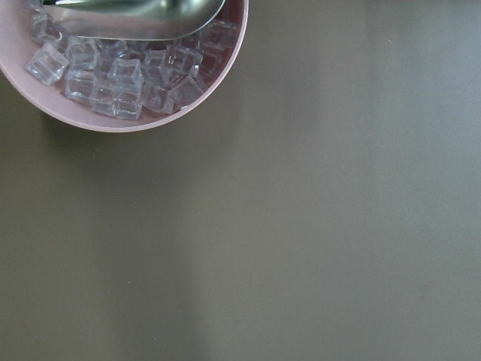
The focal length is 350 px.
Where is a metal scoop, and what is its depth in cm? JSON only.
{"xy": [106, 19], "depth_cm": 27.8}
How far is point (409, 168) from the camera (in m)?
0.368
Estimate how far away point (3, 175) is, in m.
0.350
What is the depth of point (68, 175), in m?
0.353
